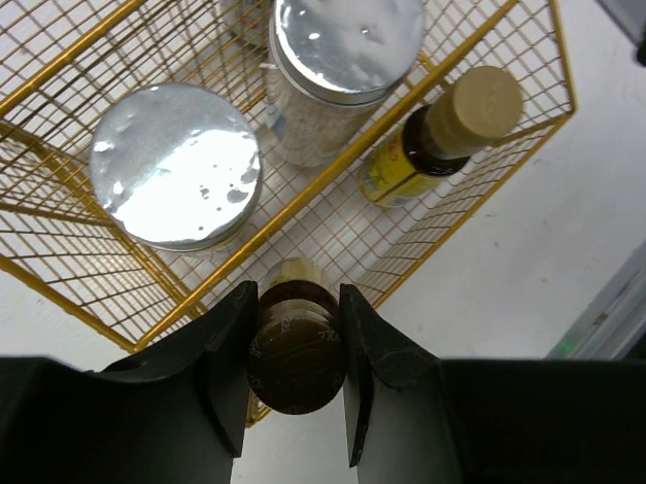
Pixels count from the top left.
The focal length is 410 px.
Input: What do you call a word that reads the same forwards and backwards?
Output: A palindrome
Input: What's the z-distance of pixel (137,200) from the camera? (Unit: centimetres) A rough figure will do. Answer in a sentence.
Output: That's 13 cm.
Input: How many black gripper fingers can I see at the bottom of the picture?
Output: There are two black gripper fingers.
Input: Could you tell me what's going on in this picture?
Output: A black gripper is holding a bottle with a brownish cap over a gold wire basket that contains silver-lidded jars and another bottle.
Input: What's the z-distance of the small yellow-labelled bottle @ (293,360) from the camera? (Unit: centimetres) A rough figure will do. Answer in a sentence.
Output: It's roughly 11 cm from the lens.
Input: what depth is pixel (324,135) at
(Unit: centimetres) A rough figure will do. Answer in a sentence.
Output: That's 20 cm.
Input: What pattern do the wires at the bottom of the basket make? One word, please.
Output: Grid
